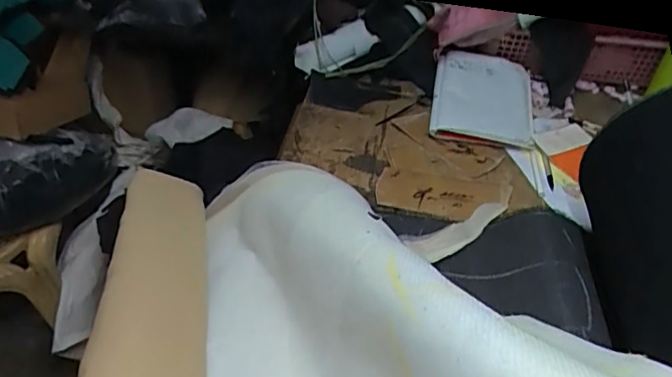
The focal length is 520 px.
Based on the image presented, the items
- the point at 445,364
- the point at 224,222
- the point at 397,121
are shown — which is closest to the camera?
the point at 445,364

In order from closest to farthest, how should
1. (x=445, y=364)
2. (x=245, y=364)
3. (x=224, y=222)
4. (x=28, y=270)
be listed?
(x=445, y=364)
(x=245, y=364)
(x=224, y=222)
(x=28, y=270)

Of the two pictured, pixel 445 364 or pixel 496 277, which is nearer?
pixel 445 364

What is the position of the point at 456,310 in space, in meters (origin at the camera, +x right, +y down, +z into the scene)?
(0.084, 0.085, 0.364)

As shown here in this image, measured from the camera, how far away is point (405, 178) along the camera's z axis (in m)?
0.683

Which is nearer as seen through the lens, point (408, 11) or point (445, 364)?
point (445, 364)

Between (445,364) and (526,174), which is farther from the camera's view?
(526,174)

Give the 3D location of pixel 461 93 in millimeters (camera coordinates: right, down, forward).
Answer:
(192, -145, 799)

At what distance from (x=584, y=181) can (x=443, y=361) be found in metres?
0.325

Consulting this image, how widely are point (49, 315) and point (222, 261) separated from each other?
71.4 cm

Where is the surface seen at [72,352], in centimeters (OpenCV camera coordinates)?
(-56.6, 35.1, 111.6)

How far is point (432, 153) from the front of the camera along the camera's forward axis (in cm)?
72.3

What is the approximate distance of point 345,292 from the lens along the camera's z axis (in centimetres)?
44.8

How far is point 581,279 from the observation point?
519mm

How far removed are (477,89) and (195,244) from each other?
477mm

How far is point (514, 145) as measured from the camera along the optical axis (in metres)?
0.733

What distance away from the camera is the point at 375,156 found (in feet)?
2.380

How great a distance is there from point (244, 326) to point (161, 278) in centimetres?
12.1

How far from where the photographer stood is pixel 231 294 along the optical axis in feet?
1.819

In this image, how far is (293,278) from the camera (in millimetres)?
515

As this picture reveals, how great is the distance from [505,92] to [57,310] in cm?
97.7

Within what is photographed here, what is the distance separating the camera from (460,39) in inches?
32.37

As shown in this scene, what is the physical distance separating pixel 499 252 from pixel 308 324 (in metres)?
0.231
